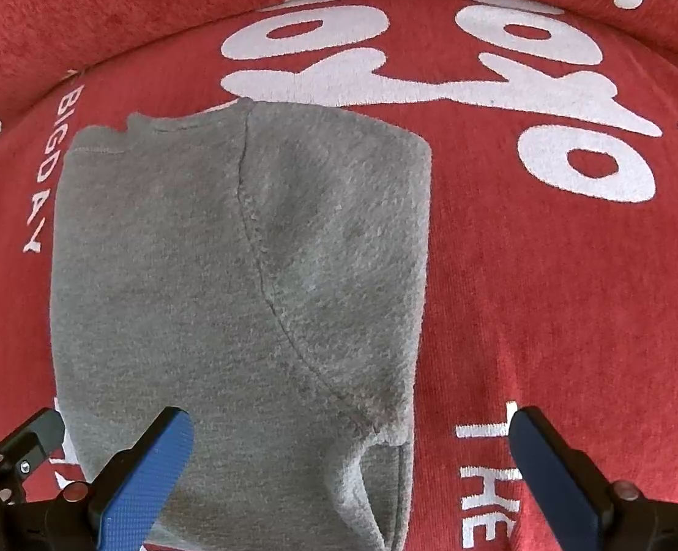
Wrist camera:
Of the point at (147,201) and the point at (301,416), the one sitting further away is the point at (147,201).
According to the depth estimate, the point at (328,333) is 16.5 centimeters from the camera.
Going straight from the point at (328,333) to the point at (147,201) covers 12.7 centimeters.
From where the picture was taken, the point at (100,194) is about 19.6 centimeters away.
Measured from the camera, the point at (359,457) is 15.0 centimeters away.
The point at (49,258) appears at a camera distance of 25.3 centimeters.
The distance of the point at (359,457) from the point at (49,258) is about 29.4 centimeters.
